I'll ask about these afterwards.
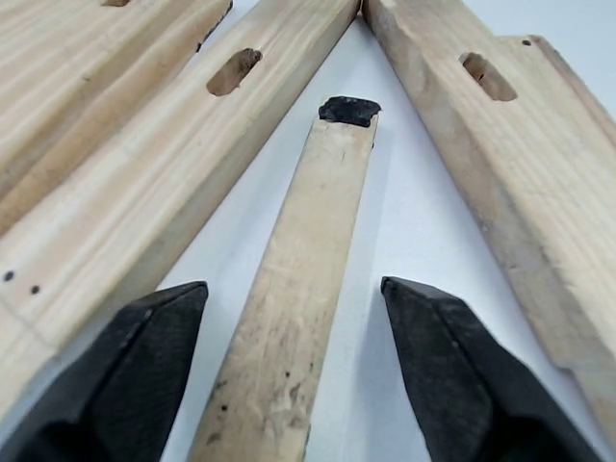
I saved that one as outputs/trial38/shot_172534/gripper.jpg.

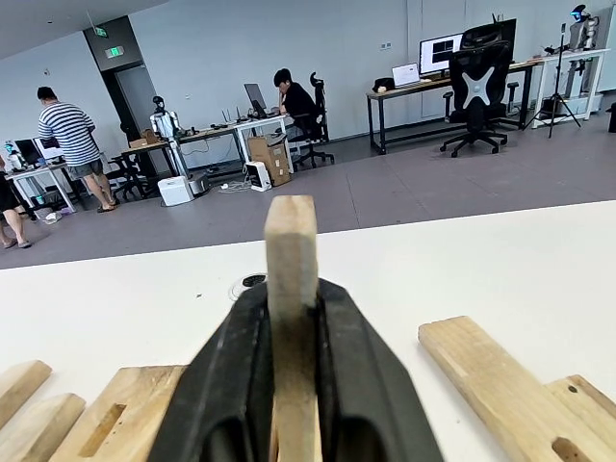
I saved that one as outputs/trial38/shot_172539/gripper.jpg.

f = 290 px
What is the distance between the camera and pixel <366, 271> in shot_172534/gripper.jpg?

about 4.4 in

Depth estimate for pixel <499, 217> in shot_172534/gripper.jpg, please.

about 4.1 in

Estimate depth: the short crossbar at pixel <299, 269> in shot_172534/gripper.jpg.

about 3.7 in

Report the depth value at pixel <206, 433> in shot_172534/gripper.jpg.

about 2.9 in

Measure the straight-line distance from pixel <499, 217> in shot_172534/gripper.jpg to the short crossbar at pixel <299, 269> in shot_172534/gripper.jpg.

about 2.9 in

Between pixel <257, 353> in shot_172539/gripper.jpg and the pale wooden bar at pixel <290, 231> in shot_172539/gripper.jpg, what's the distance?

about 1.1 in

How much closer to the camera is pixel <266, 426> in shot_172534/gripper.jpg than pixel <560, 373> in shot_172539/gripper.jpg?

4.2 in

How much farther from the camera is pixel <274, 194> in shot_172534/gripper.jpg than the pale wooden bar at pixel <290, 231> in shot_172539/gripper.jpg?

2.2 in

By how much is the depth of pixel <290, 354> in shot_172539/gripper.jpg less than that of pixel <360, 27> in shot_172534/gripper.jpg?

3.9 in

